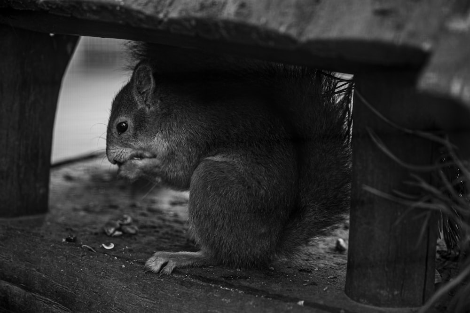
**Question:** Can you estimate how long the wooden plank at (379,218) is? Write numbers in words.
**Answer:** Fifteen centimetres

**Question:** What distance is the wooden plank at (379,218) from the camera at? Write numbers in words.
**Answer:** Fifty-seven centimetres

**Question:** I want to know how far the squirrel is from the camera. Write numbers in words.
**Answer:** Sixty-eight centimetres

